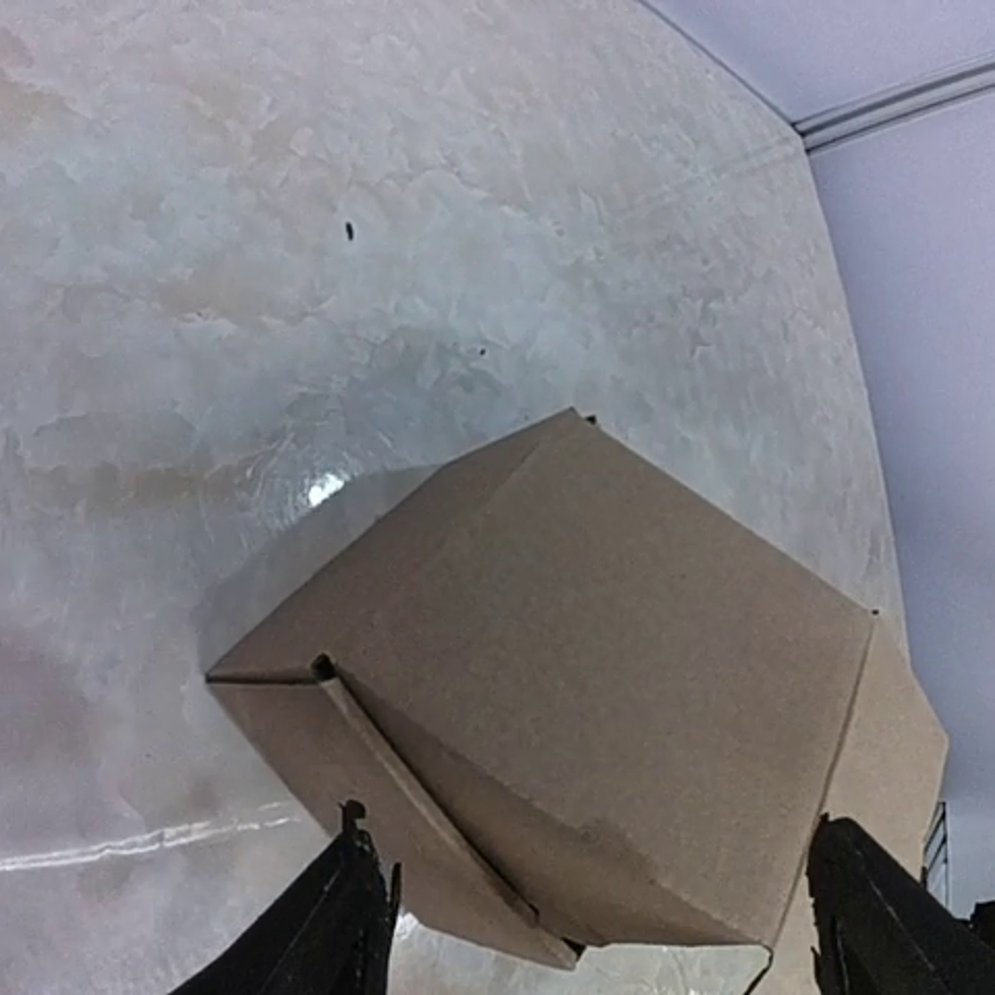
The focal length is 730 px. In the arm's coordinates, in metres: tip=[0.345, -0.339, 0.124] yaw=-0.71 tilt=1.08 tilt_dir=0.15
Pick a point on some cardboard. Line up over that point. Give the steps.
Cardboard: pixel (598, 709)
Spot straight below the gripper: (245, 780)
Offset right in the image ≈ 0.033 m
Offset up in the image ≈ 0.021 m
Image right, in the arm's axes = (cos(yaw), sin(yaw)) = (cos(-0.71), sin(-0.71)) = (0.758, -0.652)
Image up, in the arm's axes = (-sin(yaw), cos(yaw)) = (0.652, 0.758)
Move = offset right * image right + offset up * image up = 0.033 * (0.758, -0.652) + 0.021 * (0.652, 0.758) = (0.039, -0.006) m
Goal = tip + move = (0.345, -0.339) + (0.039, -0.006) = (0.384, -0.345) m
Length of the move = sqrt(0.039^2 + (-0.006)^2) = 0.039 m
Already lined up (within 0.02 m)? 0.039 >= 0.02, so no
